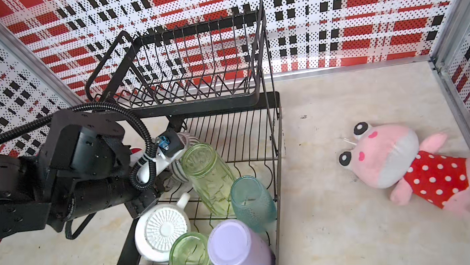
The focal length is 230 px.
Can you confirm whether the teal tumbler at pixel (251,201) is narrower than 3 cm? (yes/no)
No

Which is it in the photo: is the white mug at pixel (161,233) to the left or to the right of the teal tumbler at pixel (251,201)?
Left

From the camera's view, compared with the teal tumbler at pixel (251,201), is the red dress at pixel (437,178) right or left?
Right

